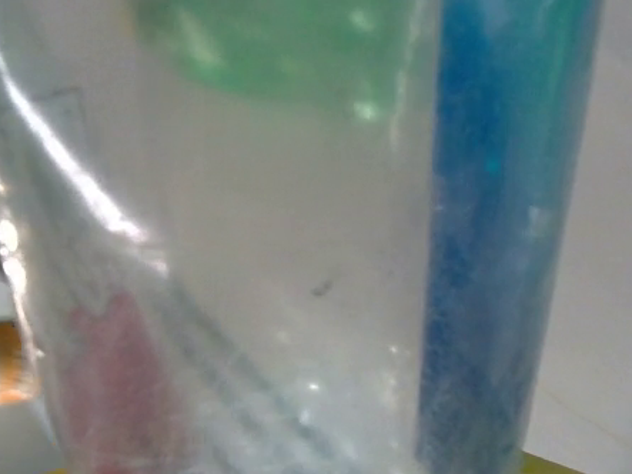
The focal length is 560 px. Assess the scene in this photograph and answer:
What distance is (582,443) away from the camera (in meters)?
0.219

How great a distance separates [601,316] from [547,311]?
0.066 ft

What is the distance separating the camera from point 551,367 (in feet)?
0.741

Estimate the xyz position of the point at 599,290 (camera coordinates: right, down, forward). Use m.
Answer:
(0.113, 0.021, 0.221)

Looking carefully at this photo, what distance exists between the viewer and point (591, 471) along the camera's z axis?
217 millimetres

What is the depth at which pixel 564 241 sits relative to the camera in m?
0.228

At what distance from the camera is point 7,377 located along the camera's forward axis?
0.324 meters

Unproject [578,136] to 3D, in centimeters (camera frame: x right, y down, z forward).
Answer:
(10.6, -4.0, 22.7)

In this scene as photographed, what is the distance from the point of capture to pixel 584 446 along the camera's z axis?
219mm

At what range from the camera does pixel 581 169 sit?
0.745ft

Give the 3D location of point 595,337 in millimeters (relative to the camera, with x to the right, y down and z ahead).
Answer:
(111, 40, 220)

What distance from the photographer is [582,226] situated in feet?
0.741

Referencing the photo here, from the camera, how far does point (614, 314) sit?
0.218 metres
